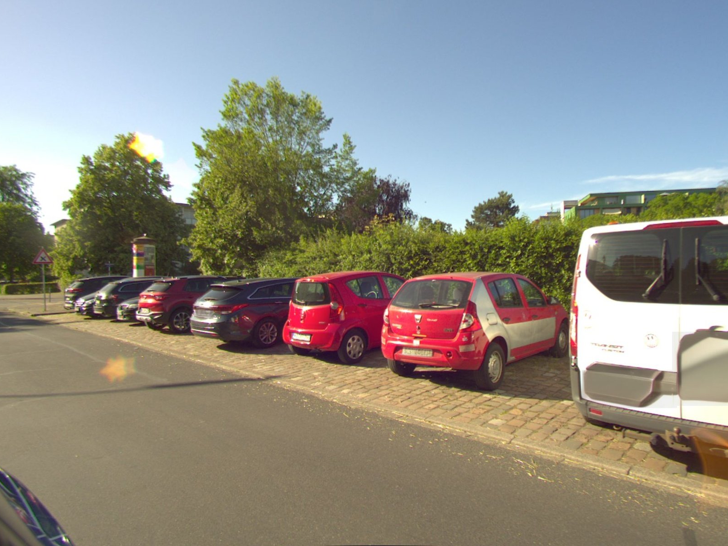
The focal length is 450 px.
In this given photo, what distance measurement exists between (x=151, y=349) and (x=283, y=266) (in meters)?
8.83

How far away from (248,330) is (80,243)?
48.3 meters

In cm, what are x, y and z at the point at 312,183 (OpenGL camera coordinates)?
(-213, 369, -1922)

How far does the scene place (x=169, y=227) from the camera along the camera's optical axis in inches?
2134

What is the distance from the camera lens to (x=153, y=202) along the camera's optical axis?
171 ft

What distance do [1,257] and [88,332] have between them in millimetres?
55007

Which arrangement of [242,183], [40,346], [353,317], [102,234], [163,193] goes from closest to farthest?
[353,317] → [40,346] → [242,183] → [102,234] → [163,193]

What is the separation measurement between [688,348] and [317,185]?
18.5 metres

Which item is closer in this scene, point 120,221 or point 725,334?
point 725,334

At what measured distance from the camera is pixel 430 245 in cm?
1401

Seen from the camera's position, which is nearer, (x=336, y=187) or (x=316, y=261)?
(x=316, y=261)

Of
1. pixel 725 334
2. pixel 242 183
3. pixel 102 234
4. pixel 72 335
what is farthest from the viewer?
pixel 102 234

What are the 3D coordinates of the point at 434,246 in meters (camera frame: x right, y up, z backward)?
(2.13, 0.76, -13.53)

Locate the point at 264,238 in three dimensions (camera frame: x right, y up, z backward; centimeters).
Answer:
(-420, 144, -1949)

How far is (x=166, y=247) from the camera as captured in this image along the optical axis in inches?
2036

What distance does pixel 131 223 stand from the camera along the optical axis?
51.5m

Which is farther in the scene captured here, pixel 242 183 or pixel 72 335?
pixel 242 183

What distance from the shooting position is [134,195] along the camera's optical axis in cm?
5097

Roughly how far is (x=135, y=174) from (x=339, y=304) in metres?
52.2

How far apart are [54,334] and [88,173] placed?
42.2 metres

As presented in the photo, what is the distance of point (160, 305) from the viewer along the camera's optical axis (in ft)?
40.2

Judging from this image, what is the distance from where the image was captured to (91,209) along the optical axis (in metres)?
49.7

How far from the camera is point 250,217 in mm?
21188
